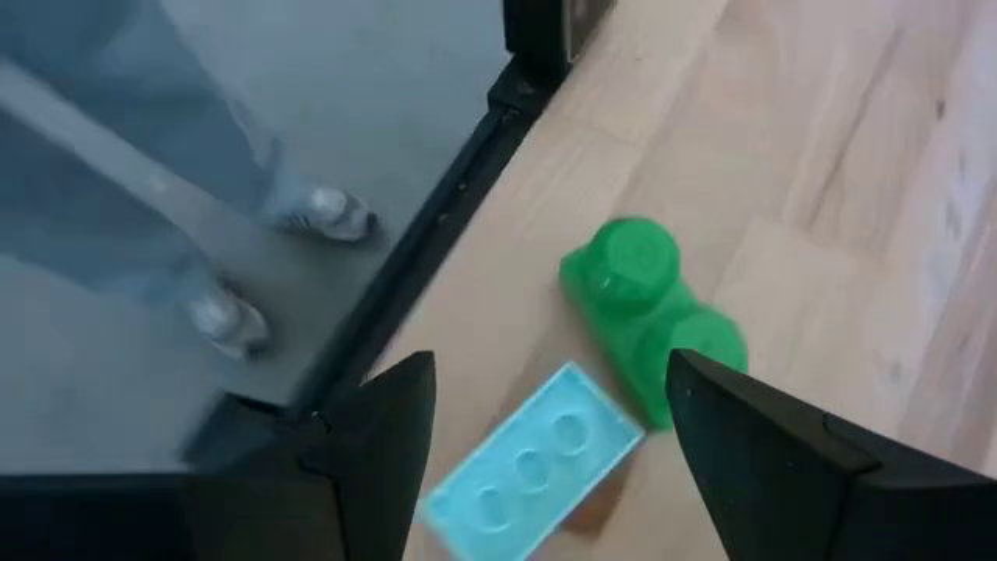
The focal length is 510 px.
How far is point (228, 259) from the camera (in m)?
0.952
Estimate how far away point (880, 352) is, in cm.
16.5
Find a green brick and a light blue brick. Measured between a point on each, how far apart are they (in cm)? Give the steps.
Green brick: pixel (647, 312), depth ~ 14.5 cm
Light blue brick: pixel (530, 466), depth ~ 14.9 cm
Offset across the image ~ 5.7 cm
Depth offset = 14.9 - 14.5 = 0.4 cm
Straight-line distance = sqrt(offset across the image**2 + depth offset**2) = sqrt(5.7**2 + 0.4**2) = 5.7 cm
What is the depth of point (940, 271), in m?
0.173
